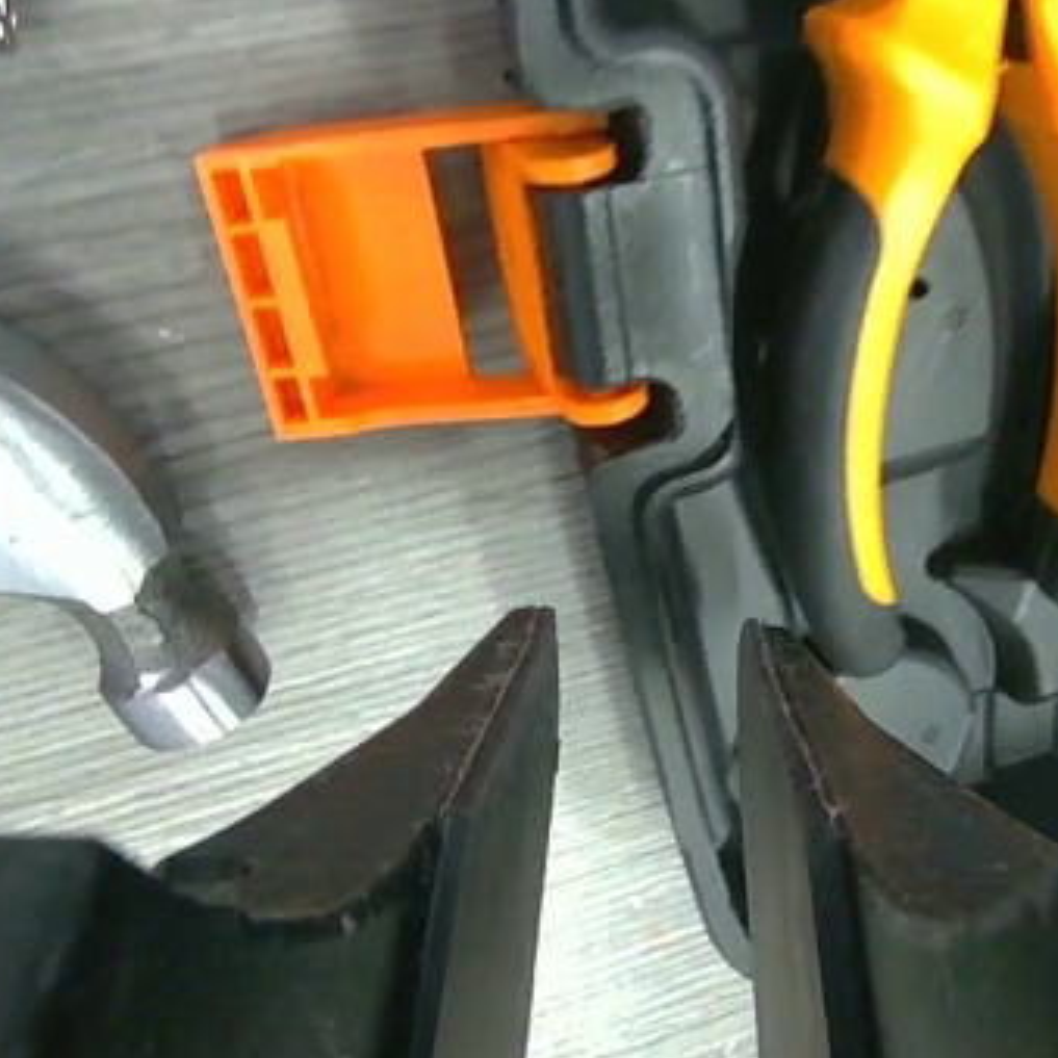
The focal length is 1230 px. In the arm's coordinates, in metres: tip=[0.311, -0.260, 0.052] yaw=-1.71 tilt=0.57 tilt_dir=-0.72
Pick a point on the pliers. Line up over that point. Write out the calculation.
Pliers: at (1037, 17)
Going straight down, the gripper lands at: (629, 620)
Gap right in the picture ≈ 0.042 m
Gap up in the picture ≈ 0.072 m
Picture right, in the arm's axes = (cos(yaw), sin(yaw)) = (cos(-1.71), sin(-1.71)) = (-0.139, -0.990)
Picture up, in the arm's axes = (-sin(yaw), cos(yaw)) = (0.990, -0.139)
Move = gap right * picture right + gap up * picture up = 0.042 * (-0.139, -0.990) + 0.072 * (0.990, -0.139) = (0.065, -0.052) m
New position = tip + move = (0.311, -0.260) + (0.065, -0.052) = (0.376, -0.312) m
Length of the move = sqrt(0.065^2 + (-0.052)^2) = 0.083 m
Already lined up (within 0.02 m)? 0.083 >= 0.02, so no
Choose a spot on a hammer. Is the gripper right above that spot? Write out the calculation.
Hammer: at (45, 507)
Going straight down, the gripper lands at: (629, 620)
Gap right in the picture ≈ -0.065 m
Gap up in the picture ≈ 0.018 m
Picture right, in the arm's axes = (cos(yaw), sin(yaw)) = (cos(-1.71), sin(-1.71)) = (-0.139, -0.990)
Picture up, in the arm's axes = (-sin(yaw), cos(yaw)) = (0.990, -0.139)
Move = gap right * picture right + gap up * picture up = -0.065 * (-0.139, -0.990) + 0.018 * (0.990, -0.139) = (0.027, 0.062) m
New position = tip + move = (0.311, -0.260) + (0.027, 0.062) = (0.338, -0.198) m
Length of the move = sqrt(0.027^2 + 0.062^2) = 0.068 m
Lined up (within 0.02 m)? 0.068 >= 0.02, so no
